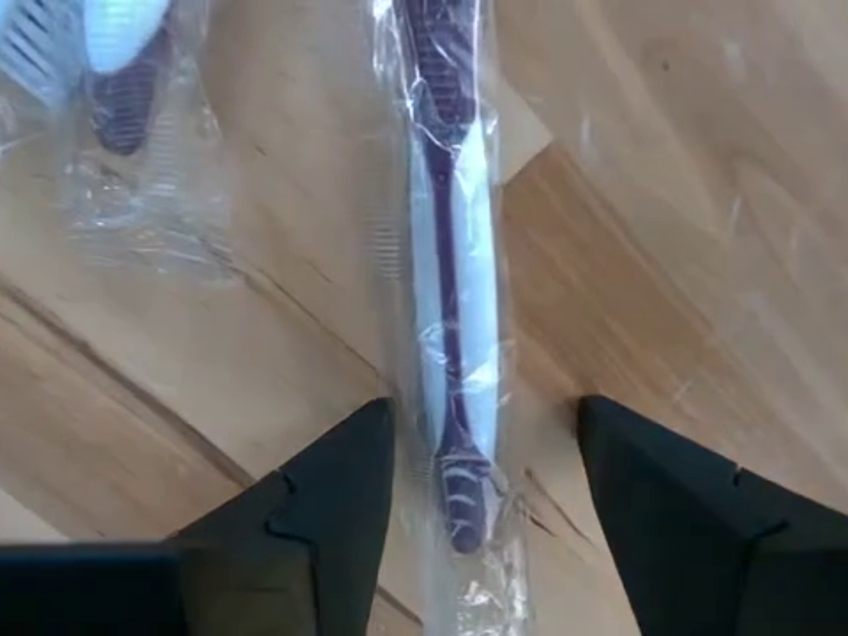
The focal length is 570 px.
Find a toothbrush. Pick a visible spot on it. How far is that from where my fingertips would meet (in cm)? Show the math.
Where the fingertips would meet: pixel (499, 415), depth ≈ 10.9 cm
Toothbrush: pixel (451, 179), depth ≈ 8.1 cm
Forward = object depth − fingertip depth = 8.1 − 10.9 = -2.8 cm
Right of the fingertips ≈ -1.0 cm
Down from the fingertips ≈ -3.8 cm
Distance = √(forward² + right² + down²) = √((-2.8)² + (-1.0)² + (-3.8)²) = 4.8 cm
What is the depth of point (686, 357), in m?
0.09
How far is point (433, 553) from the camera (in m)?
0.10
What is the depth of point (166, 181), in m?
0.08
